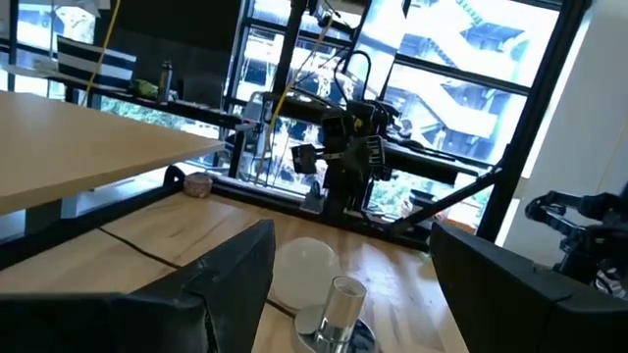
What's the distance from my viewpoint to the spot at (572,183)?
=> Its depth is about 2.22 m.
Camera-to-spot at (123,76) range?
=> Close to 2.33 m.
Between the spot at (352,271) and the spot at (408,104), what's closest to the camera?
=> That's the spot at (352,271).
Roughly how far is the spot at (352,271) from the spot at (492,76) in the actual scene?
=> roughly 2.87 m
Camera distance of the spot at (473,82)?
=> It's about 2.78 m away.
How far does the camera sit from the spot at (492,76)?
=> Looks like 2.79 m.
